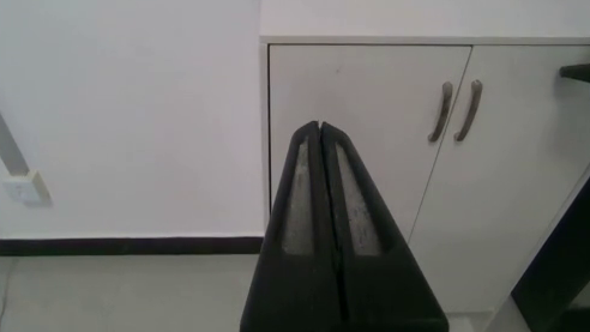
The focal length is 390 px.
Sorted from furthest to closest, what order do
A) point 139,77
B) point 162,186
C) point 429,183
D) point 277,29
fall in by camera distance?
point 162,186
point 139,77
point 429,183
point 277,29

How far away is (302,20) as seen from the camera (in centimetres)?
42.2

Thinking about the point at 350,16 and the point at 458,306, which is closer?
the point at 350,16

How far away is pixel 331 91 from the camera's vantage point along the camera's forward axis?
0.433 meters

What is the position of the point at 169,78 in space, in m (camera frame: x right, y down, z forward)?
(-0.222, -0.155, 0.684)

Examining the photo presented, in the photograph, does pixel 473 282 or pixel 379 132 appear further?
pixel 473 282

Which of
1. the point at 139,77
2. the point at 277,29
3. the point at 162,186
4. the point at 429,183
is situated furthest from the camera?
the point at 162,186

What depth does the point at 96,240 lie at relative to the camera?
938 mm

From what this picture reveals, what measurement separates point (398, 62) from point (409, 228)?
28.8cm

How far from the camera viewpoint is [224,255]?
991 mm

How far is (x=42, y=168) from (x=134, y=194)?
18.8 centimetres

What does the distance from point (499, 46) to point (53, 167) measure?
0.820 metres

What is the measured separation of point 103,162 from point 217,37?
368 millimetres

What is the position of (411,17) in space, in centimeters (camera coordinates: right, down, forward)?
(13.3, -17.0, 44.5)

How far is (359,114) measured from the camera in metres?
0.459

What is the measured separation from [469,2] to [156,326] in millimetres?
858

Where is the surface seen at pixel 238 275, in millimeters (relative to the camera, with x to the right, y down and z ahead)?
(-139, 263, 957)

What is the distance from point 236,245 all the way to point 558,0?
2.604ft

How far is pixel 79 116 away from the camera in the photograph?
722 millimetres

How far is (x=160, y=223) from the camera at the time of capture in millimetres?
925

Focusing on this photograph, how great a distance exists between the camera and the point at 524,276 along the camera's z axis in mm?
886

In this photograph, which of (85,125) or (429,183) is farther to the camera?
(85,125)

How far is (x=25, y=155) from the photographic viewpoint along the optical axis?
0.771 meters
